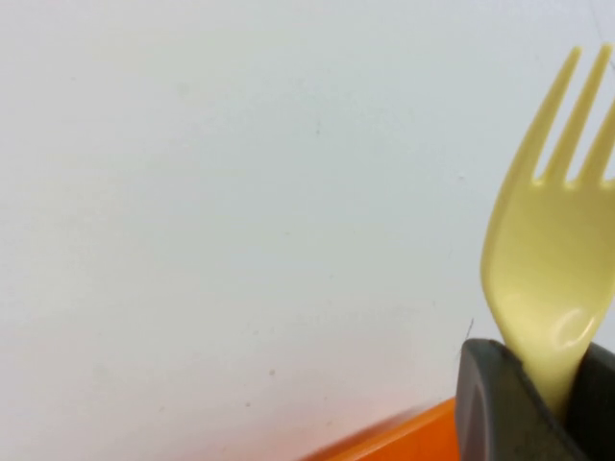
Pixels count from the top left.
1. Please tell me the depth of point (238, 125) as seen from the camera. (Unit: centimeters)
21.0 cm
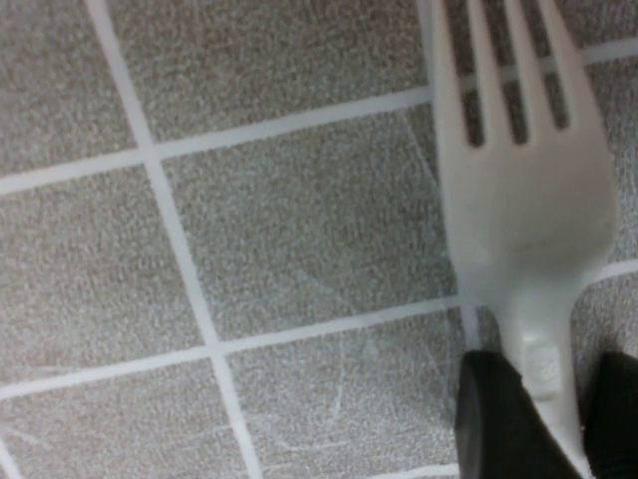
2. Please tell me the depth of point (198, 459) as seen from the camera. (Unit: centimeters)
12.5 cm
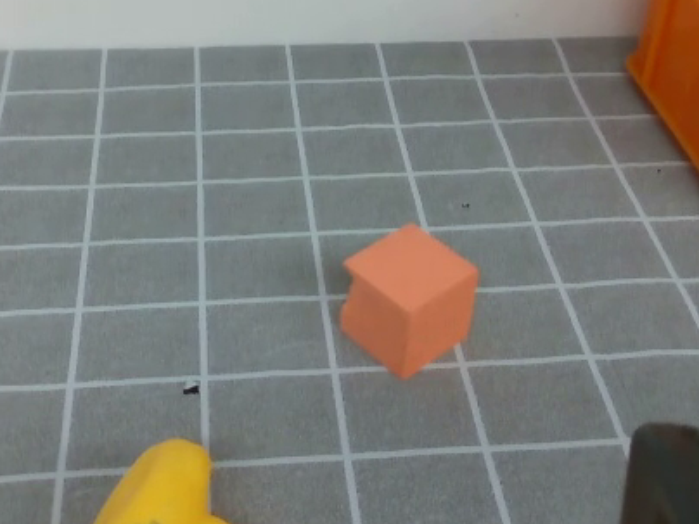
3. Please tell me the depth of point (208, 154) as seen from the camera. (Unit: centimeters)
51.3 cm
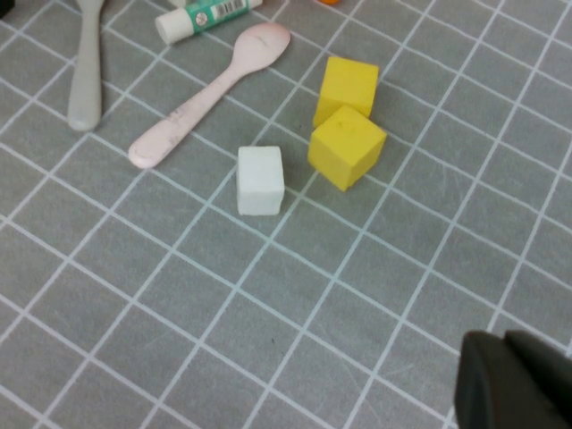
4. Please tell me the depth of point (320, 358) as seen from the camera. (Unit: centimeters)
32.8 cm
